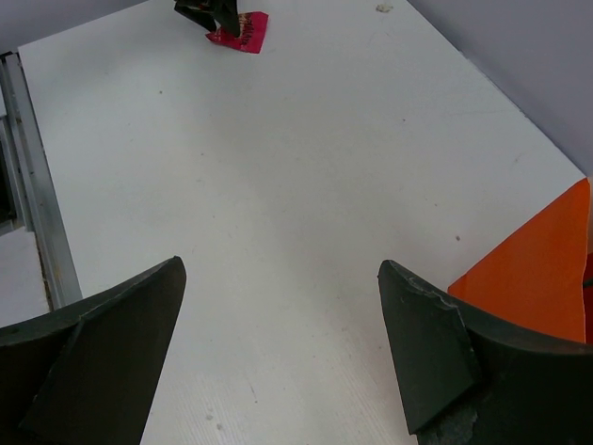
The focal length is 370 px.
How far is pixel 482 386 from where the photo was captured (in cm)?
6.9

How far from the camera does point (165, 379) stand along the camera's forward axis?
1.429 ft

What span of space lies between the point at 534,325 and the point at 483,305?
0.099 m

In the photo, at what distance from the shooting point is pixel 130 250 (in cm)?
51.0

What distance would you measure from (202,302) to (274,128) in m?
0.291

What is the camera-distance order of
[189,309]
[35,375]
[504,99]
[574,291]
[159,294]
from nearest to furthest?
[35,375], [159,294], [574,291], [189,309], [504,99]

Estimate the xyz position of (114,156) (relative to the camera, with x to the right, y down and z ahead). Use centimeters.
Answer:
(-28.8, -10.4, 58.0)

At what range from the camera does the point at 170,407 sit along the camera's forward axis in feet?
1.384

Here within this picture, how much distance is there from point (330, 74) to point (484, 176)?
0.983ft

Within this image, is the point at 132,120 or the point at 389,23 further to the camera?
the point at 389,23

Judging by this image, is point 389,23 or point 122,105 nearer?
point 122,105

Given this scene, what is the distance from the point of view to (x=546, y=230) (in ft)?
0.812

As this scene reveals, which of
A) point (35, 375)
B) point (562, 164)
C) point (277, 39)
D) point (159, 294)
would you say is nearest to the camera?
point (35, 375)

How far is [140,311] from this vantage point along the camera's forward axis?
0.351ft

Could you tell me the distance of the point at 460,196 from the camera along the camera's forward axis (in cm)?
52.2

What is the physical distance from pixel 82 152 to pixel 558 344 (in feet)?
2.182

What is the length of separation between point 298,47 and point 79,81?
39.7 centimetres

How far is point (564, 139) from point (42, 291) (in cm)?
77.5

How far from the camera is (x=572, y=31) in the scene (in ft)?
1.546

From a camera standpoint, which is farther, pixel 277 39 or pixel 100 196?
pixel 277 39

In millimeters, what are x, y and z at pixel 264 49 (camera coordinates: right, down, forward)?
(-57, -312, 665)

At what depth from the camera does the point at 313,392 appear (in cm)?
42.2

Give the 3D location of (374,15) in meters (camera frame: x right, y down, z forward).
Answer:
(0.145, -0.388, 0.689)
